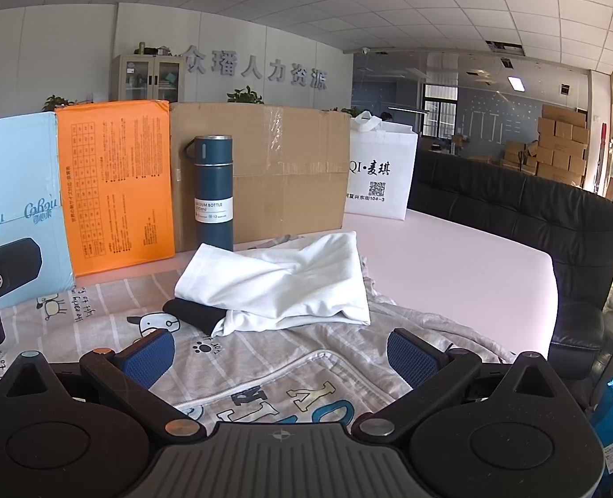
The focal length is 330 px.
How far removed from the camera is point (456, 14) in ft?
9.65

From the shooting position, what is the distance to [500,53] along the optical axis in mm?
3828

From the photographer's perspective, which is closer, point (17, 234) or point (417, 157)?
point (17, 234)

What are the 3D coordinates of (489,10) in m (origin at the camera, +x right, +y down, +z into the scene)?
(2.114, -2.629, 2.544)

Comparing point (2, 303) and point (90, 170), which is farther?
point (90, 170)

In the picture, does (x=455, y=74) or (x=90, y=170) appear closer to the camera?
(x=90, y=170)

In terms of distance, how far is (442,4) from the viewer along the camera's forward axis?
9.048 feet

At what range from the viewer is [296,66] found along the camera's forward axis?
16.395 ft

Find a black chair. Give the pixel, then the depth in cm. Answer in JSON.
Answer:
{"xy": [556, 241], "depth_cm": 132.3}

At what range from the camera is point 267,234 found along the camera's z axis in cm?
70.8

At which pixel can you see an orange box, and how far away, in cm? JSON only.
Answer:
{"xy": [117, 188], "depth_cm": 48.1}

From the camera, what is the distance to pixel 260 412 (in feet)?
0.89

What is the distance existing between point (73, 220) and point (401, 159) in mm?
782

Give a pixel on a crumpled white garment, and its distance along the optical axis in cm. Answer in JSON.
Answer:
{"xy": [285, 285], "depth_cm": 43.9}

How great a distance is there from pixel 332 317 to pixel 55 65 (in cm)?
419.5

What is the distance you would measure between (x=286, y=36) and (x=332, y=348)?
5624 millimetres

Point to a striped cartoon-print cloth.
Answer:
(104, 312)

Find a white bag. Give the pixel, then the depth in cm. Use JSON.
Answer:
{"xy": [381, 170], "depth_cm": 87.3}

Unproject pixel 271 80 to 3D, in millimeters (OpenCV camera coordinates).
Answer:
(-516, -2674, 4774)

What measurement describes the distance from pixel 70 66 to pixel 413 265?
415.9 cm

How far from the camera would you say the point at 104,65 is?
2969 mm

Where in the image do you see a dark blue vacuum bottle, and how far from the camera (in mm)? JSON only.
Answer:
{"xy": [213, 192], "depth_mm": 524}

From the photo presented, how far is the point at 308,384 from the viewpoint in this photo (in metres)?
0.31
